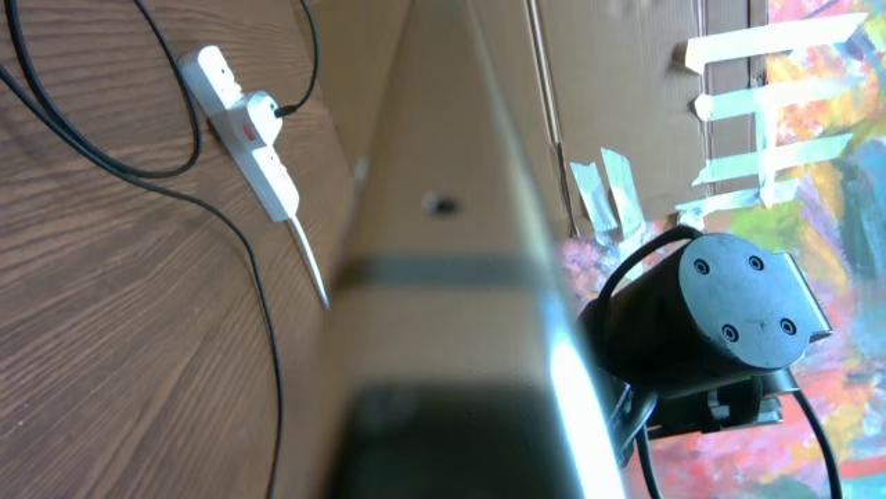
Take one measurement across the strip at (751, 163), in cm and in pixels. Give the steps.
Real size: about 31.3 cm
Edges: (699, 173), (844, 146)
Apparent size = sqrt((844 - 699)^2 + (173 - 146)^2) = 147 px
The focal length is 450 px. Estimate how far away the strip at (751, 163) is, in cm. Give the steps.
Distance from the camera = focal length * real size / apparent size = 450 * 31.3 / 147 = 95.8 cm
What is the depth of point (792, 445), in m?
1.253
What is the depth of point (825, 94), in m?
0.924
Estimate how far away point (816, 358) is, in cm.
117.1
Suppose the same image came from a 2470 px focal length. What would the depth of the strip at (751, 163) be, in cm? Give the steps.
Distance from the camera = focal length * real size / apparent size = 2470 * 31.3 / 147 = 525.9 cm
